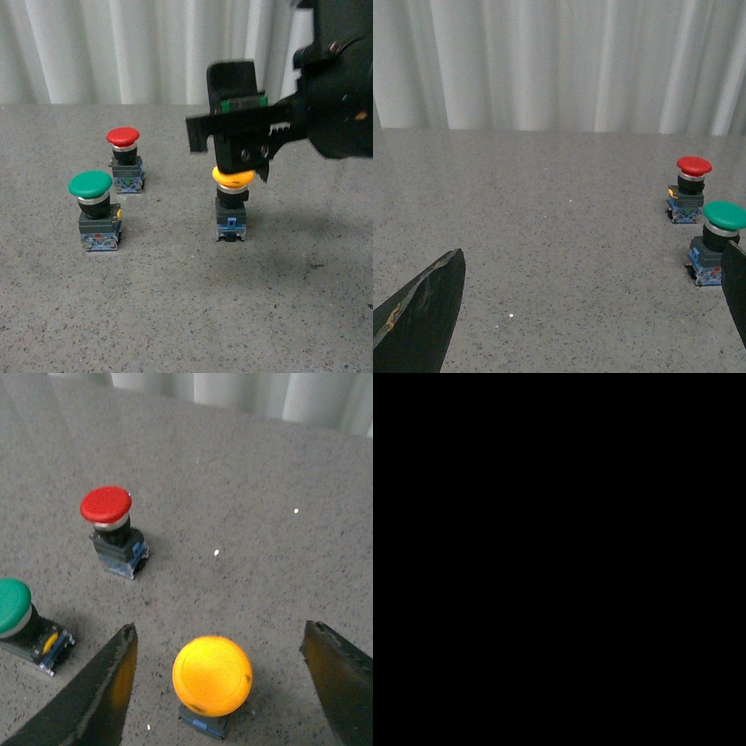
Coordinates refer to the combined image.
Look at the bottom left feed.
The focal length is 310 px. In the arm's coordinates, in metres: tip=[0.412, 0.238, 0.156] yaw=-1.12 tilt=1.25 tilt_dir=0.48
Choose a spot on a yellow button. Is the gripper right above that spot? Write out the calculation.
Yellow button: pixel (212, 676)
Spot straight below the gripper: (210, 692)
Error right in the picture ≈ 0.001 m
Error up in the picture ≈ 0.007 m
Picture right, in the arm's axes = (cos(yaw), sin(yaw)) = (cos(-1.12), sin(-1.12)) = (0.436, -0.900)
Picture up, in the arm's axes = (-sin(yaw), cos(yaw)) = (0.900, 0.436)
Move = error right × picture right + error up × picture up = 0.001 × (0.436, -0.900) + 0.007 × (0.900, 0.436) = (0.007, 0.002) m
New position = tip + move = (0.412, 0.238) + (0.007, 0.002) = (0.419, 0.240) m
Distance to move = √(0.007² + 0.002²) = 0.007 m
Lined up (within 0.02 m)? 0.007 < 0.02, so yes
